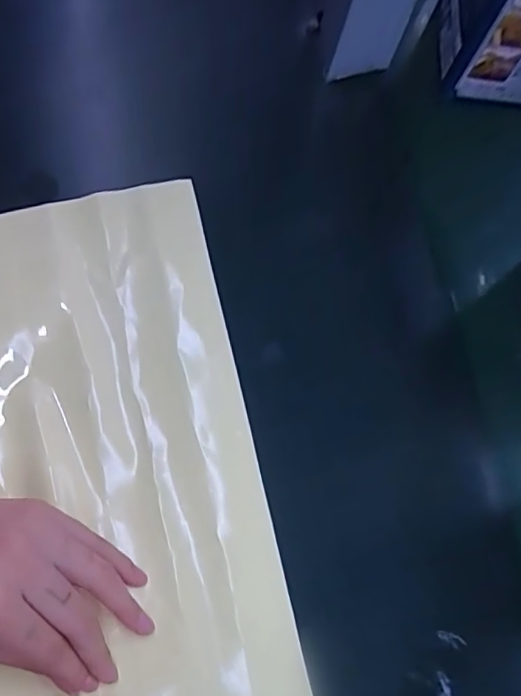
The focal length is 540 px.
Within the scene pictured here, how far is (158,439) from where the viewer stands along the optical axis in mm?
282

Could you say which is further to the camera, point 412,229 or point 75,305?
point 412,229

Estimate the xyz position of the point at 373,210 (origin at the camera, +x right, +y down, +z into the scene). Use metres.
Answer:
(0.093, -0.112, 0.599)

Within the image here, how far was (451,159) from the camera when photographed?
53.6cm

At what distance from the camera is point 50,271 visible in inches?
12.16

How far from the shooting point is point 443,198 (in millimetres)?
555

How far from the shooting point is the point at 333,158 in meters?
0.583

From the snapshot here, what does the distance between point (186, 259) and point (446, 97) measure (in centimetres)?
27.4

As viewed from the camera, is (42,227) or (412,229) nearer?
(42,227)

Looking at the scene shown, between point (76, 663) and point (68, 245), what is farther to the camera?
point (68, 245)

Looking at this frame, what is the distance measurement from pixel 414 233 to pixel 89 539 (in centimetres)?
45.2

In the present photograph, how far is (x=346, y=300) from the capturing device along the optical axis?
0.650 metres

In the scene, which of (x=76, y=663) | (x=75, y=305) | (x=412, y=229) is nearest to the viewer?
(x=76, y=663)

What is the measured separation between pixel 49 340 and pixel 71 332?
1.3 cm

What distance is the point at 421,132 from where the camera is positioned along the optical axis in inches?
21.12

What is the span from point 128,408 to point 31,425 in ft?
0.173

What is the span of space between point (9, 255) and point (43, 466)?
127mm

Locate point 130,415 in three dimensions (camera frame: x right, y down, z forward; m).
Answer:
(-0.072, 0.038, 0.283)

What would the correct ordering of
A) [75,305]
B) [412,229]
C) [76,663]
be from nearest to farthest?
[76,663] < [75,305] < [412,229]

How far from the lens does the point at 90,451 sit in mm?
269

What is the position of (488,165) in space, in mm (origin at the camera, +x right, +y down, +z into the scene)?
(162, -123, 520)

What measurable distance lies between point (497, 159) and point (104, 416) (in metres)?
0.379

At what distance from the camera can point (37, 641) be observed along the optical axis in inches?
6.93
